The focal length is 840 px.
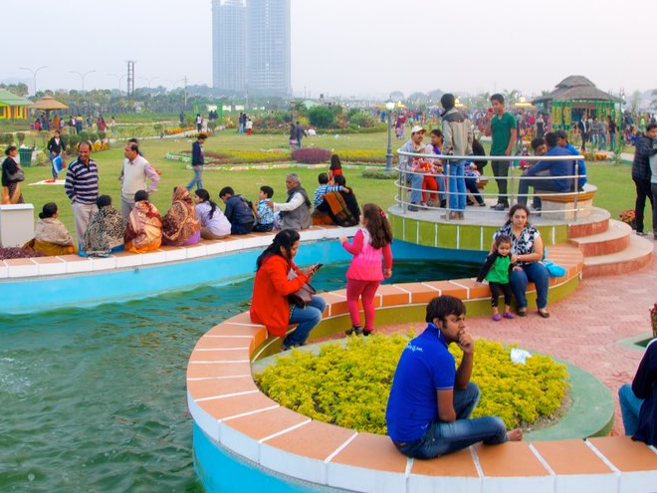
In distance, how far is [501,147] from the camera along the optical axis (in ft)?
41.5

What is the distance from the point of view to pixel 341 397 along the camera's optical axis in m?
5.86

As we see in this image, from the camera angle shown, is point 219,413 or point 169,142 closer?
point 219,413

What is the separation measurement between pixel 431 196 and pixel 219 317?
4346mm

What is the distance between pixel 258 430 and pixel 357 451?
0.68 metres

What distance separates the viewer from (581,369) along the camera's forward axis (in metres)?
7.05

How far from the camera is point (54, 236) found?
10628mm

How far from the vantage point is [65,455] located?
6.08m

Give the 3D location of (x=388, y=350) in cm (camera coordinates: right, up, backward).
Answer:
(48, -82, -667)

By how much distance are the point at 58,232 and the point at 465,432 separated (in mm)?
7359

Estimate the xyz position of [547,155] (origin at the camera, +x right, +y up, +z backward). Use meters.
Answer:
(2.99, 1.23, -11.43)

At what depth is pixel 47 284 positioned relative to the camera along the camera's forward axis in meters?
9.97

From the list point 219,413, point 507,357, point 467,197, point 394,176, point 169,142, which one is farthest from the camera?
point 169,142

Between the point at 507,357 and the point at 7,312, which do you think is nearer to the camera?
the point at 507,357

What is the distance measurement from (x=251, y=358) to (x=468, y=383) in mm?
2607

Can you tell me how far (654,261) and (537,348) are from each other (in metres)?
4.44

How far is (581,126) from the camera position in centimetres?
3415

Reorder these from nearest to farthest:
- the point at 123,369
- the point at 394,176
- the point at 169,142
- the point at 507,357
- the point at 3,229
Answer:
the point at 507,357 → the point at 123,369 → the point at 3,229 → the point at 394,176 → the point at 169,142

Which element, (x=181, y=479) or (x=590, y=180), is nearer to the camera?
(x=181, y=479)

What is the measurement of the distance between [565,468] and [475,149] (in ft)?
31.8

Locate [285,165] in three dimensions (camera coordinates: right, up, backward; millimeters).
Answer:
(-1288, 2400, -24959)

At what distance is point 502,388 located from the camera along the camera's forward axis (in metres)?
5.93

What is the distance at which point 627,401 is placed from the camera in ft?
17.5
